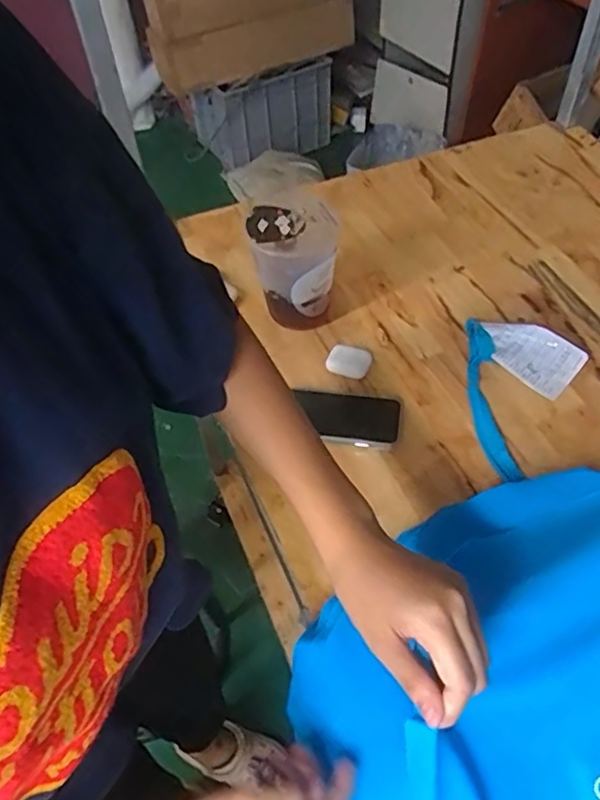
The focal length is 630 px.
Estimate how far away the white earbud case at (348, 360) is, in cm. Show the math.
Edge pixels: (327, 355), (370, 368)
Real size ≈ 5.6 cm
Apparent size = sqrt((370 - 327)^2 + (368 - 355)^2) = 45 px
Distance from the camera = focal length * real size / apparent size = 630 * 5.6 / 45 = 78.4 cm
